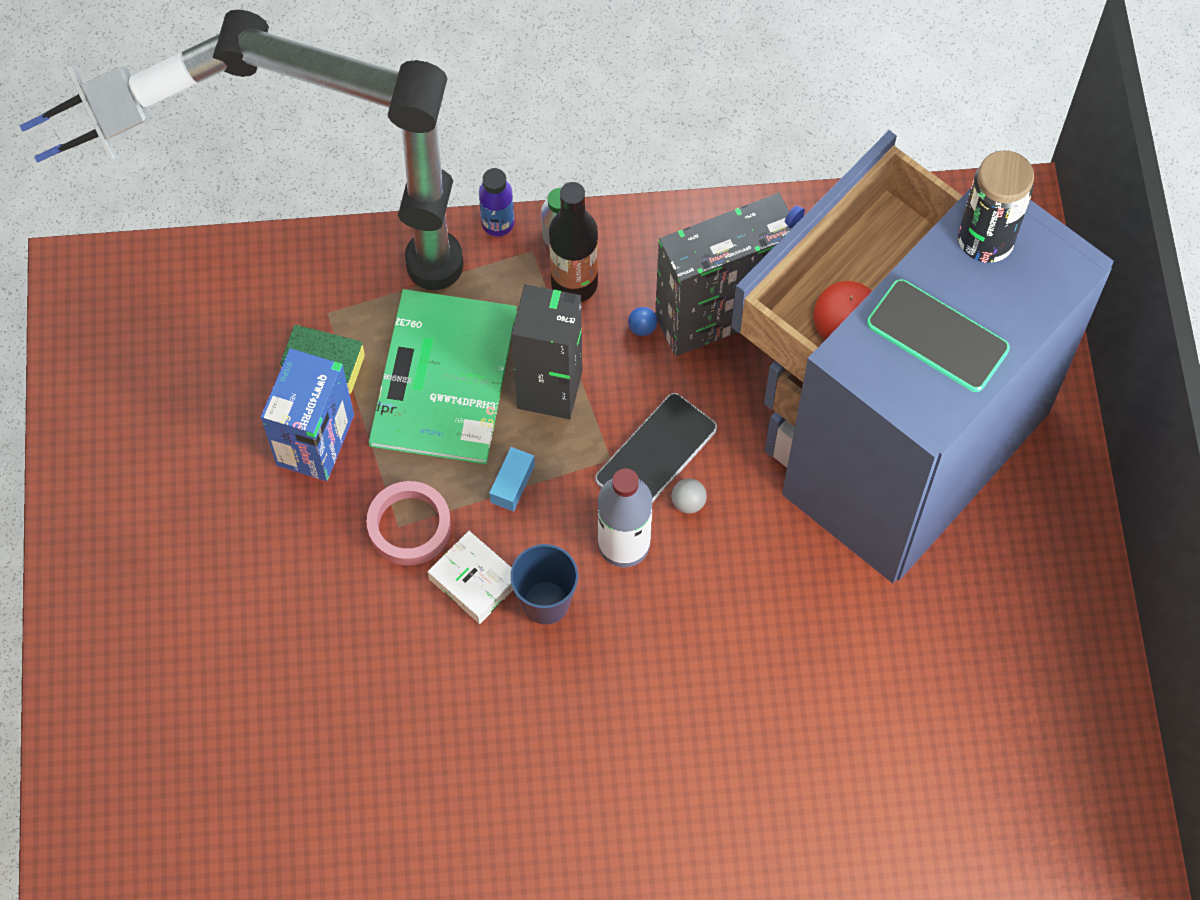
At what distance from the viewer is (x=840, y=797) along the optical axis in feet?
8.958

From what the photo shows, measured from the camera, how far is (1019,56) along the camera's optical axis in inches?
166.10

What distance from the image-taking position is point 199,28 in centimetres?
424.3

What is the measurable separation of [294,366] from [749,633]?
0.632 metres

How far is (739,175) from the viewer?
4121 mm

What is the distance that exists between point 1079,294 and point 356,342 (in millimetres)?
907

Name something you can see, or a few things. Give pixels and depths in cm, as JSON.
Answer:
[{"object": "ball", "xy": [689, 495], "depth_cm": 283.7}, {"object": "block", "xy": [512, 479], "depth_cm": 285.6}]

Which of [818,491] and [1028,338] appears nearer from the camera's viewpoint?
[1028,338]

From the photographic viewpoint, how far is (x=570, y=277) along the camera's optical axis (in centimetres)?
292.3

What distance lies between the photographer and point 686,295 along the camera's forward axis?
2.809 meters

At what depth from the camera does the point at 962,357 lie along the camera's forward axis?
2.517 metres

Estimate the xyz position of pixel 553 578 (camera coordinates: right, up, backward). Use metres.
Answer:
(-0.056, -0.155, -2.821)

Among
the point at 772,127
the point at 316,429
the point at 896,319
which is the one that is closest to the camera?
the point at 896,319

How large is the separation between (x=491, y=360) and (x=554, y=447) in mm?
139

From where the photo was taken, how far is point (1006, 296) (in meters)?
2.555

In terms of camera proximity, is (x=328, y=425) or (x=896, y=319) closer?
(x=896, y=319)

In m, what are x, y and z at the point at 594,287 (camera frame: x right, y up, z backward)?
(-0.007, 0.207, -2.979)

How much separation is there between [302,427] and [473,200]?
1414 millimetres
